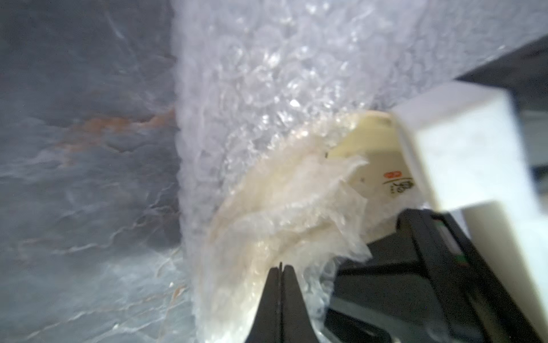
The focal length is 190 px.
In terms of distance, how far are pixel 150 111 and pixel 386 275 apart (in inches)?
4.64

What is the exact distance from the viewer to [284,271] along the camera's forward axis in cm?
8.7

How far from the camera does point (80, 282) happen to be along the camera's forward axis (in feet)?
0.28

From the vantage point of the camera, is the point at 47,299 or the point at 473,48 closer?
the point at 47,299

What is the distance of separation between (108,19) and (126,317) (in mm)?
127

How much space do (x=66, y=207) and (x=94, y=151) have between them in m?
0.02

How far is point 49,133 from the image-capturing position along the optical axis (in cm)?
6.4

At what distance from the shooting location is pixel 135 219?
85mm

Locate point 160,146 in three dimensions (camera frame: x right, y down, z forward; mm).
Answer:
(-46, -9, 78)

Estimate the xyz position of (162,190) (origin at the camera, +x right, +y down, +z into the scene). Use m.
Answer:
(-0.049, 0.009, 0.085)

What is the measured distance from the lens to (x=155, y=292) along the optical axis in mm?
103

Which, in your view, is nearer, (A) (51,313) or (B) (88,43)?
(B) (88,43)

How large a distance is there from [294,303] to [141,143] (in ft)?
0.27

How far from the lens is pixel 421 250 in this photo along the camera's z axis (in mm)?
88

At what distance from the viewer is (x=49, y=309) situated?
0.277ft

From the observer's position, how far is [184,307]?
0.12 metres

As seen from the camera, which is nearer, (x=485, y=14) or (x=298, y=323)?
(x=298, y=323)
